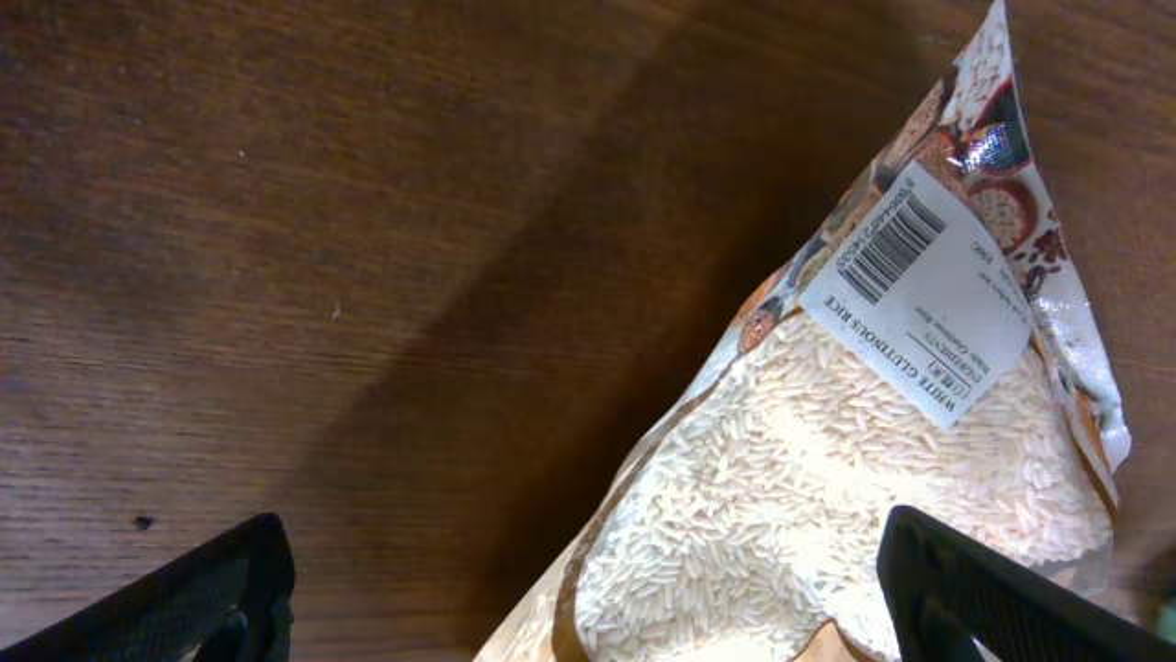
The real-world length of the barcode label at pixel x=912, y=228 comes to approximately 2 centimeters.
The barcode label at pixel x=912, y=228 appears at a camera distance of 13 centimeters.
